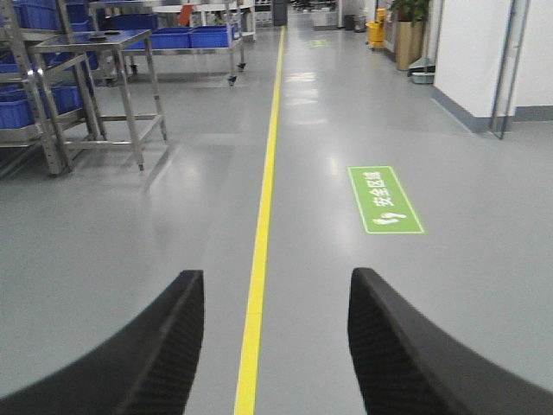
Not the pixel distance, the real one: how far is pixel x=41, y=290 from pixel x=92, y=390? Answer in meters.
Answer:
about 1.94 m
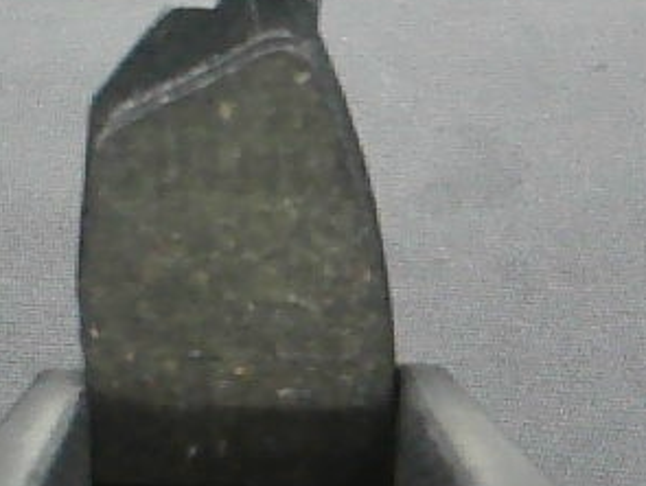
Not the pixel distance, the real one: how far is pixel x=373, y=77 from pixel x=104, y=93? Answer in meters.
Answer:
about 0.43 m
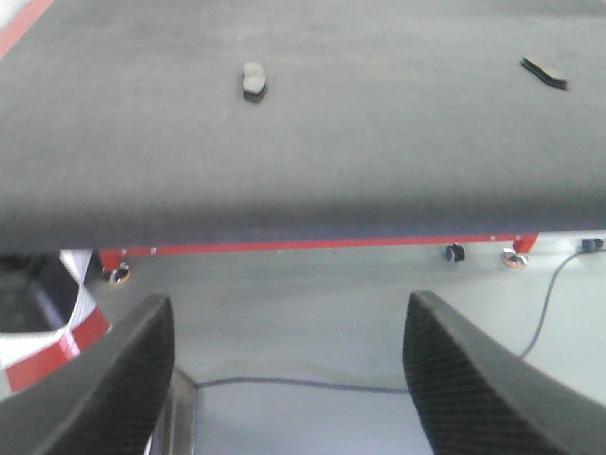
Not the pixel distance, the real one: how far is pixel x=383, y=258 from pixel x=540, y=420? Answer in meters.
Answer:
about 1.54 m
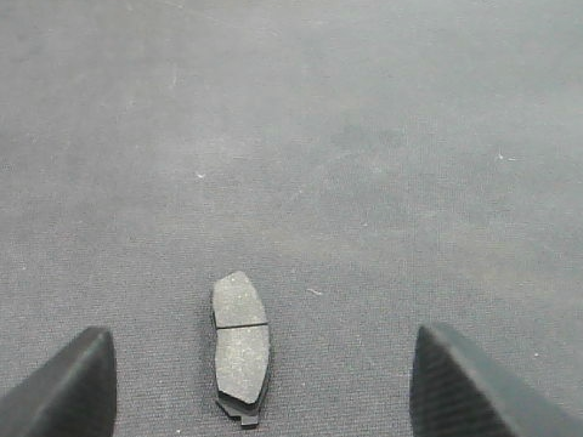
Not the pixel distance, the real one: how far is pixel x=80, y=213 from pixel x=267, y=121? Answer in meters.
Answer:
about 0.21 m
